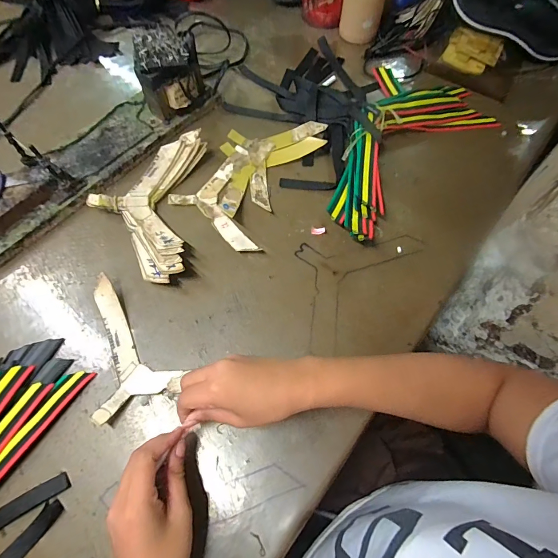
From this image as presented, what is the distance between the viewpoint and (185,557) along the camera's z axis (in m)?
0.287

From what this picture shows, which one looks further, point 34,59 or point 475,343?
point 34,59

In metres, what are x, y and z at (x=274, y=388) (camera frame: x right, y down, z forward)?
(-0.003, 0.095, 0.297)

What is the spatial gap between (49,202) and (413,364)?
0.503 meters

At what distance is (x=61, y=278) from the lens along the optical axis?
449 millimetres

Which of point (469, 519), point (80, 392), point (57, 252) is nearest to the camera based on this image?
point (469, 519)

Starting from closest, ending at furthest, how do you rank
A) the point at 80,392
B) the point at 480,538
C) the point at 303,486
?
1. the point at 480,538
2. the point at 303,486
3. the point at 80,392

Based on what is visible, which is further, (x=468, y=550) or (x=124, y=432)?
(x=124, y=432)

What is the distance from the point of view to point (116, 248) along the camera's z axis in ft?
1.522

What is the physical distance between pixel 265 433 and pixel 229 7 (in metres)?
0.859

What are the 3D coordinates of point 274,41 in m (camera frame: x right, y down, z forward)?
(-0.009, -0.513, 0.718)

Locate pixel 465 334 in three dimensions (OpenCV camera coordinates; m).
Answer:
(0.278, 0.082, 0.497)

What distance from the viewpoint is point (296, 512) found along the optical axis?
33.5cm

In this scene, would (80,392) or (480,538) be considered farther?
(80,392)

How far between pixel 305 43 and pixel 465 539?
82.0cm

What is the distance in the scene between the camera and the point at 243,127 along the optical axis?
56.6cm

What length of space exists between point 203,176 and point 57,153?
215mm

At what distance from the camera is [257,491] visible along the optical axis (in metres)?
0.342

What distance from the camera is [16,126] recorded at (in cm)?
55.7

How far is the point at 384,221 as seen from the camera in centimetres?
48.0

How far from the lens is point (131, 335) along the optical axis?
41.1cm

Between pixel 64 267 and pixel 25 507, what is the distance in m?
0.265

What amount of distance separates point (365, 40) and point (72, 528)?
0.849 metres
